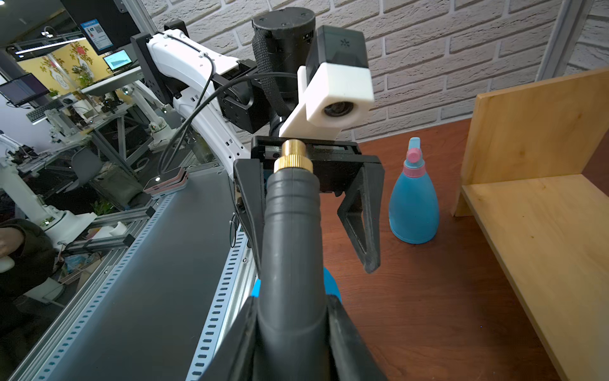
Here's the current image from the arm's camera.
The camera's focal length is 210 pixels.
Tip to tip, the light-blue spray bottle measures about 7.4 inches.
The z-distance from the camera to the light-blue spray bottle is 14.2 inches.
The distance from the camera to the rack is 11.2 inches.
